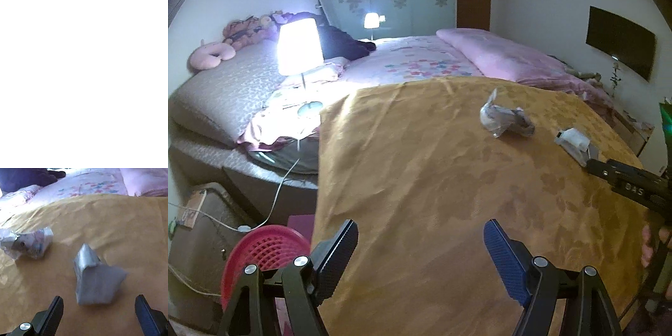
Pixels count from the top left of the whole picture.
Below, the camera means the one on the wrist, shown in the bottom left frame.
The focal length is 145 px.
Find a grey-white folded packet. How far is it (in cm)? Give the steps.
Location: (96, 280)
Edge pixels: (77, 301), (104, 263)
Span in the image = sqrt((104 - 77)^2 + (301 - 263)^2) = 47 px
Actual span: about 4.4 cm
Depth = focal length * actual span / span in the image = 145 * 4.4 / 47 = 13.6 cm
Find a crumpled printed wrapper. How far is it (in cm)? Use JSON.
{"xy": [26, 245], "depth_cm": 17.8}
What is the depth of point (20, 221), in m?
0.297
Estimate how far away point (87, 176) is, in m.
1.155
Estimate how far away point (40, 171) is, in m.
1.155
